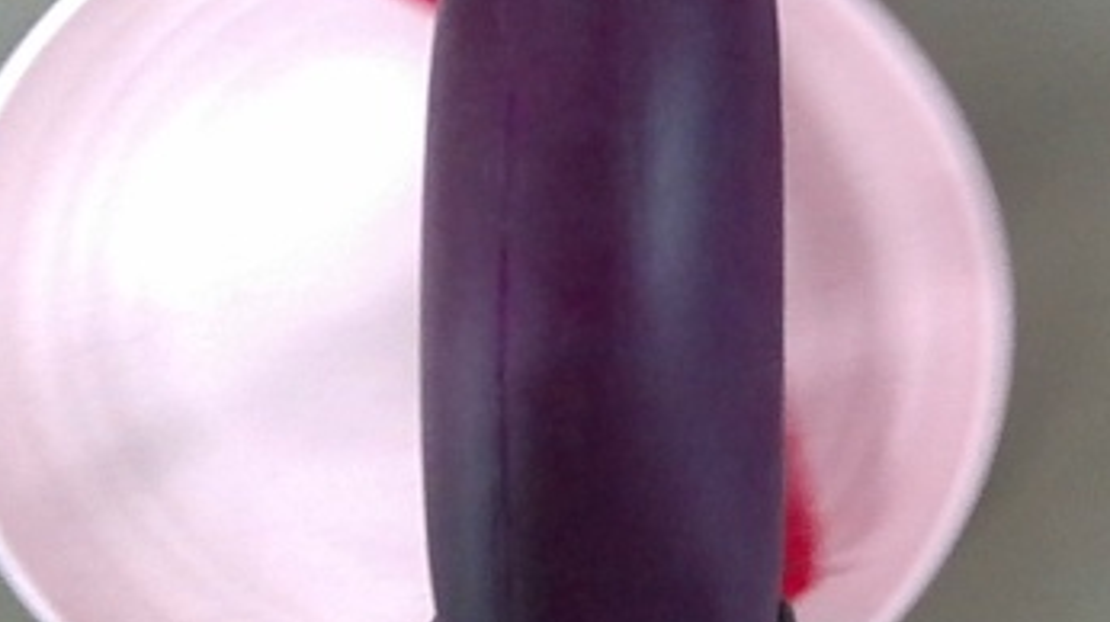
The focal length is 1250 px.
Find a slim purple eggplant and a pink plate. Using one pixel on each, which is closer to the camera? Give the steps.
Slim purple eggplant: pixel (601, 264), depth ≈ 10.5 cm
Pink plate: pixel (174, 309), depth ≈ 24.0 cm
Depths: 10.5 < 24.0
Closer: slim purple eggplant
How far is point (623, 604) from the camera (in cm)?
11.0
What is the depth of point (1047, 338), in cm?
26.8
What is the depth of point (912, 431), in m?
0.256
